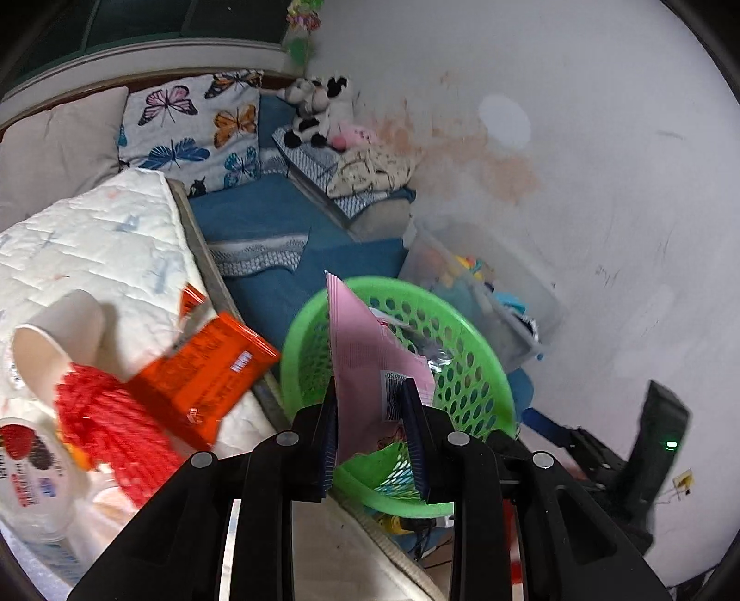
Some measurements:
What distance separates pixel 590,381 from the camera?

approx. 678 mm

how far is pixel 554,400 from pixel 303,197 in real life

approx. 1200 mm

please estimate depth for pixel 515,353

approx. 567 mm

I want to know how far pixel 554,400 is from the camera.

approx. 786 mm

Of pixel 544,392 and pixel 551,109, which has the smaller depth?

pixel 551,109

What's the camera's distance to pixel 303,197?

approx. 1048 mm

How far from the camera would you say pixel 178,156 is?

approx. 700 mm

